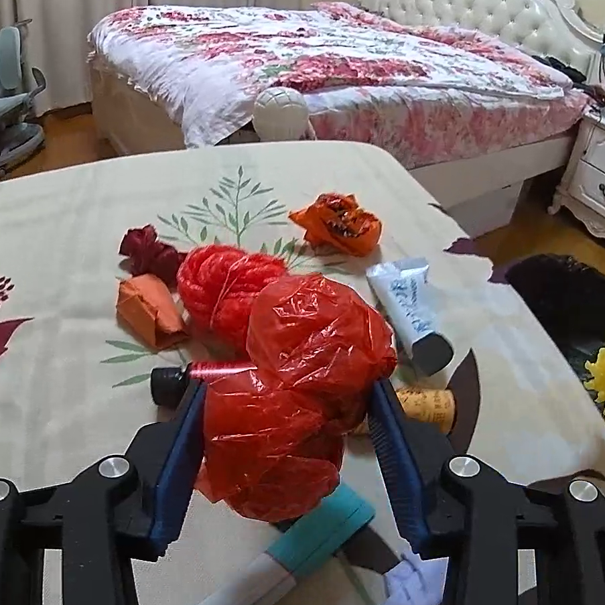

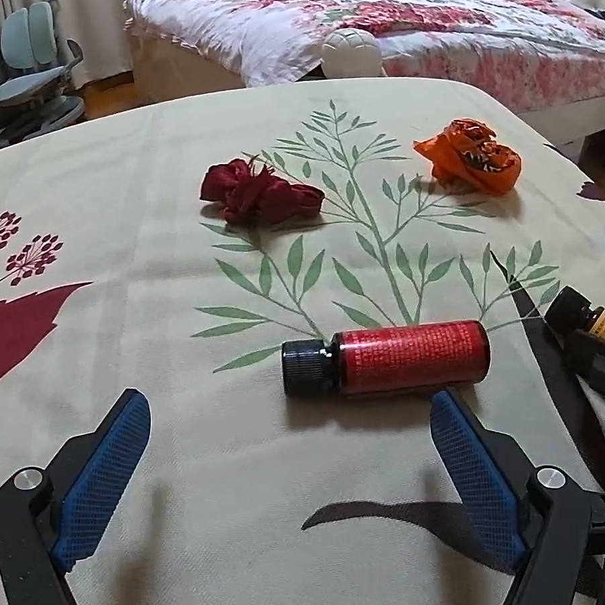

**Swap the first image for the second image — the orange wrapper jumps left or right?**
right

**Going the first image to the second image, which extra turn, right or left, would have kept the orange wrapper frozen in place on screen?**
right

